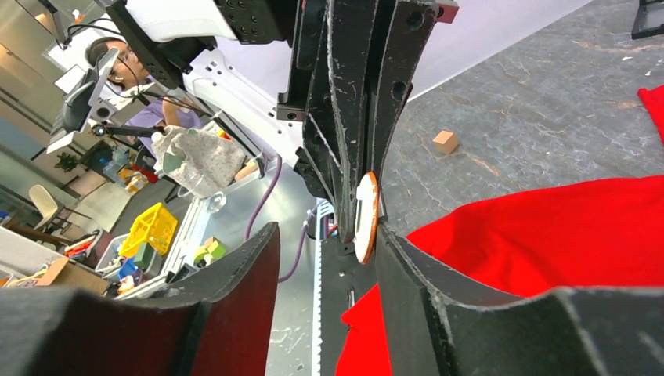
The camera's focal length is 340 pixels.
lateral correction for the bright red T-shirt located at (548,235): right
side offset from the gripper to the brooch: right 1.8 centimeters
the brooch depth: 15.6 centimeters
